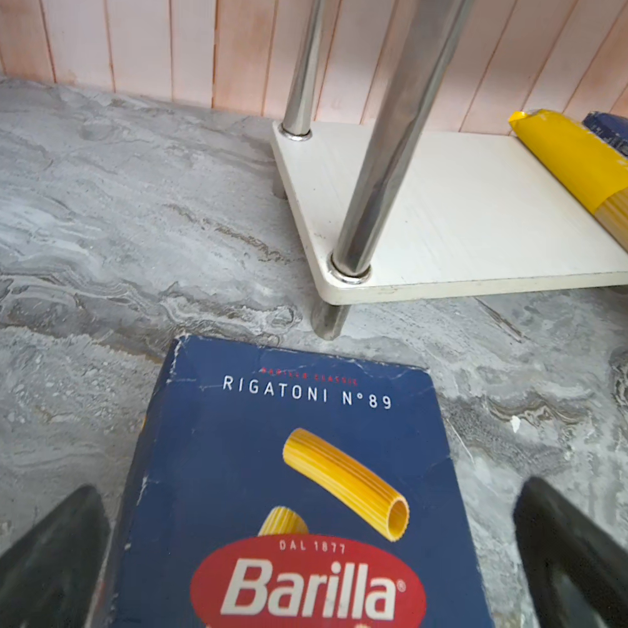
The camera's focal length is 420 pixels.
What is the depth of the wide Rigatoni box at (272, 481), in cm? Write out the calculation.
Actual span ≈ 14.5 cm
Edge pixels: (125, 481), (457, 481)
Span in pixels = 457 - 125 = 332 px
Distance from the camera = focal length · actual span / span in pixels = 420 · 14.5 / 332 = 18.3 cm
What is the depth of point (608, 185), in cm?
38.6
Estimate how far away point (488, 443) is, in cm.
28.8
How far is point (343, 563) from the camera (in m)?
0.16
